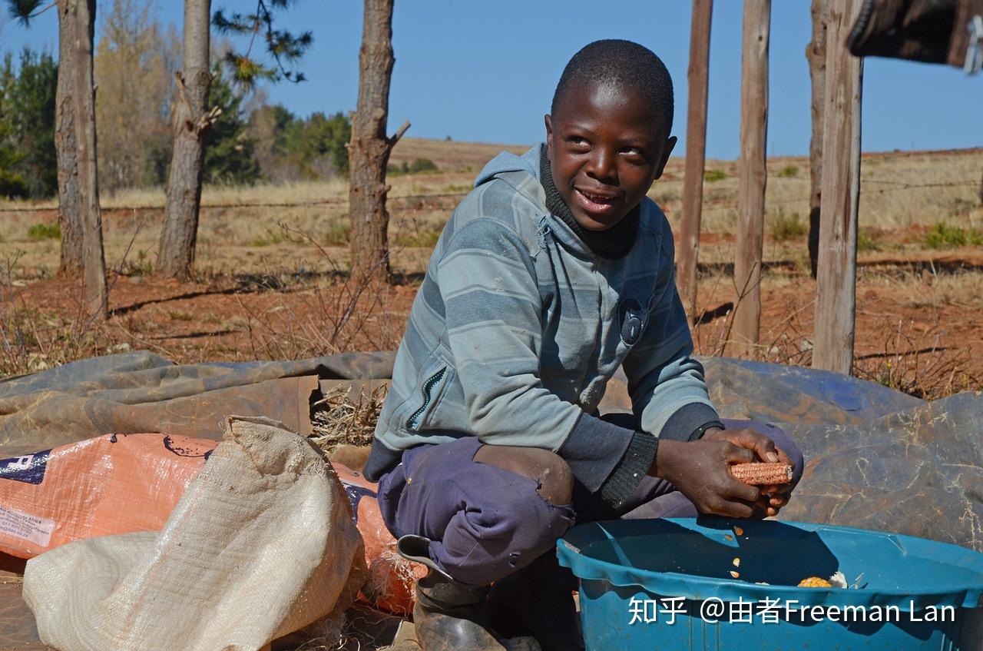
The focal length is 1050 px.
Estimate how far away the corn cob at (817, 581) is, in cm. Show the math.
Endpoints: (798, 584), (832, 584)
Physical span: about 6.5 cm
Apparent span = 832 - 798 = 34 px
Depth = focal length * physical span / apparent span = 1050 * 6.5 / 34 = 200.7 cm
